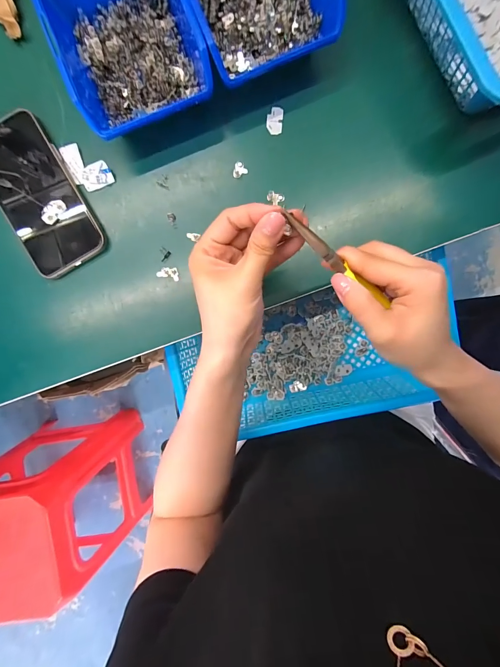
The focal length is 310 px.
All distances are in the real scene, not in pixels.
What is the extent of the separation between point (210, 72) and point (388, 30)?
0.197 m

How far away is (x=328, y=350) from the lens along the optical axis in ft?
1.518

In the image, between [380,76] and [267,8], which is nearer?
[267,8]

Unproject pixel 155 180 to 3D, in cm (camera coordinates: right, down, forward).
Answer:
(-9.9, -15.9, 32.6)

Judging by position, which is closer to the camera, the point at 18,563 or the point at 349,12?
the point at 349,12

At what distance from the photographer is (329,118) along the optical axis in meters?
0.355

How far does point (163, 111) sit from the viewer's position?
0.948 ft

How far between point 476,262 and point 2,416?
5.786 ft

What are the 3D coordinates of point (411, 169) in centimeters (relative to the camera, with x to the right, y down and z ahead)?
(18.3, -18.6, 35.5)

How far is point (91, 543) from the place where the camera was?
2.521 feet

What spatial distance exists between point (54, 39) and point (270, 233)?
257 millimetres

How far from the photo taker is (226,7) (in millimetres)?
298

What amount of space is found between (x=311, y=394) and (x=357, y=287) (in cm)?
26.3

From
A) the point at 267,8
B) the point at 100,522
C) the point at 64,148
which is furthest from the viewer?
the point at 100,522

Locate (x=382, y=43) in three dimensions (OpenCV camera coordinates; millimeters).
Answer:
(136, -296, 319)

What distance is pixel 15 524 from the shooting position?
0.674m

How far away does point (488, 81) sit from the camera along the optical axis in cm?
25.1

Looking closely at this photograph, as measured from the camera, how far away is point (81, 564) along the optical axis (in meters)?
0.734

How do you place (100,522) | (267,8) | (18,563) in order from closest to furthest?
(267,8) → (18,563) → (100,522)

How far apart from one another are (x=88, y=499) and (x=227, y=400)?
1122 millimetres

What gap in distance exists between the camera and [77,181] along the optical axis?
0.329m

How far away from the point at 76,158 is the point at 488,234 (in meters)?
1.256

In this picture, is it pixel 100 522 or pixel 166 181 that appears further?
pixel 100 522
